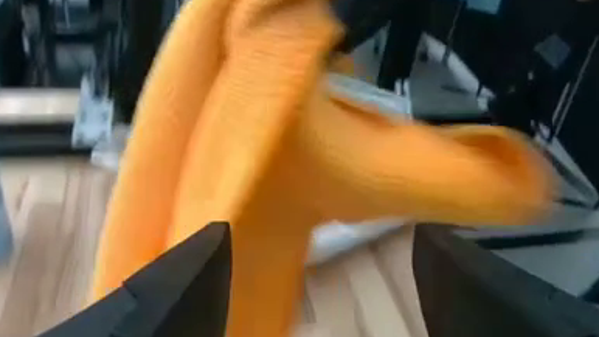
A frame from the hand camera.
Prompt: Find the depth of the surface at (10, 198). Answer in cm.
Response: That's 59.5 cm.

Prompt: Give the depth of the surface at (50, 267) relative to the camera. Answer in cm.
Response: About 51.7 cm from the camera.

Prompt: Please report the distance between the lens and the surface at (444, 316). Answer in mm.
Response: Looks like 91 mm.

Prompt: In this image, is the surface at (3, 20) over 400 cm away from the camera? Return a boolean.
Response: false

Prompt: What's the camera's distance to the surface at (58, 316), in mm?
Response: 472 mm, roughly.

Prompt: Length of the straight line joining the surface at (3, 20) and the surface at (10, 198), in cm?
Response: They're about 156.5 cm apart.

